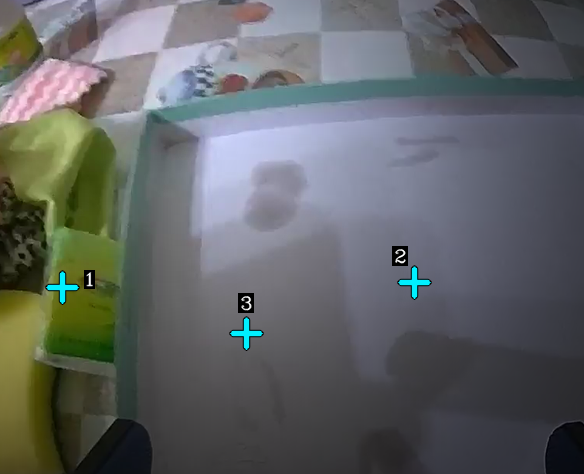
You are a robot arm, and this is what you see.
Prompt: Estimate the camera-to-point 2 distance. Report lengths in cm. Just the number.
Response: 22.4

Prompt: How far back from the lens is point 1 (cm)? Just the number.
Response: 19.9

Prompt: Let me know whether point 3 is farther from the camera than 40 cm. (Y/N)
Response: N

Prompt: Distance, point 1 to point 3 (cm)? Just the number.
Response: 9.0

